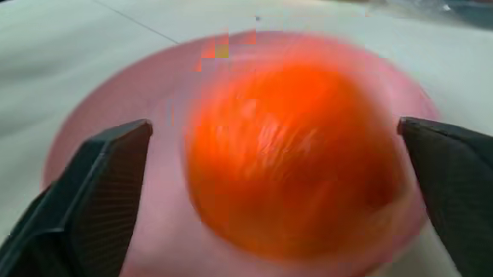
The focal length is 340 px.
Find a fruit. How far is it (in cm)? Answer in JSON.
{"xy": [295, 178], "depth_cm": 8.8}
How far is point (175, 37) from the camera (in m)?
0.342
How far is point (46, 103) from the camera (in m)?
0.268
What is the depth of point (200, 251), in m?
0.129
